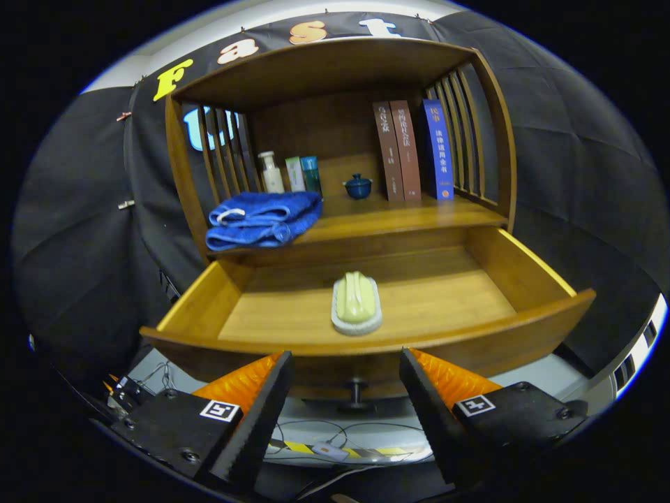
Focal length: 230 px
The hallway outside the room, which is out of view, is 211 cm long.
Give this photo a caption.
A gripper reaches toward an open wooden drawer holding a pale green brush.

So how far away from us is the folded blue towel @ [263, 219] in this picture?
35.8 centimeters

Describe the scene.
A gripper with black and orange fingers faces a wooden cabinet whose drawer is pulled open, with a pale green and white brush inside. On the shelf above are a folded blue towel, a few bottles, a small dark blue pot and upright books. Dark fabric hangs behind it, with colorful letters near the top.

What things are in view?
There is a wooden cabinet with an open drawer, a scrub brush, a blue towel, some bottles, a small lidded pot, three books and a two-fingered gripper.

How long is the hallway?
The hallway is 211 cm long.

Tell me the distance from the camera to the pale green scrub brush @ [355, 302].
32.0 centimeters

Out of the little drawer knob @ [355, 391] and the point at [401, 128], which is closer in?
the little drawer knob @ [355, 391]

